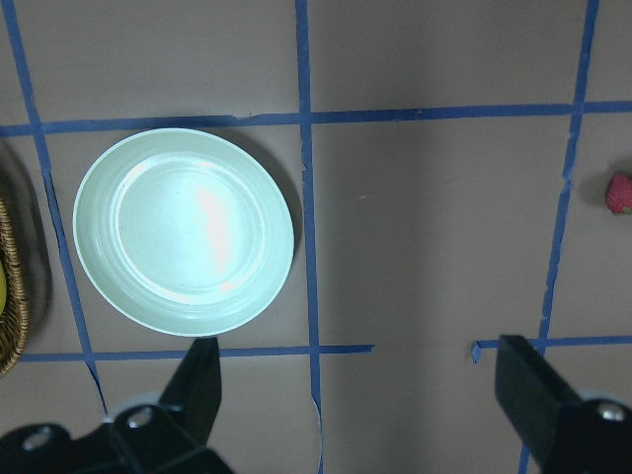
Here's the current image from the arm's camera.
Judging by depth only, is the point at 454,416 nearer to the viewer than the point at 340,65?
no
